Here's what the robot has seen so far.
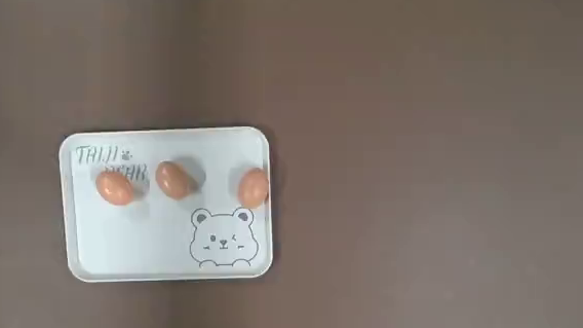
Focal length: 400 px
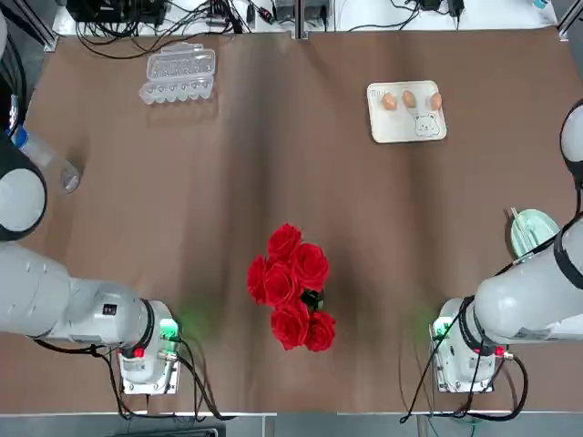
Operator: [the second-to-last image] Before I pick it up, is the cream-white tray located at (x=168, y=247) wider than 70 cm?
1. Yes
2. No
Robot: 2. No
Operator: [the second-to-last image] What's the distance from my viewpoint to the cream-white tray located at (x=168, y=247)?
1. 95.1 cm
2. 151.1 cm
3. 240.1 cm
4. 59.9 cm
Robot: 4. 59.9 cm
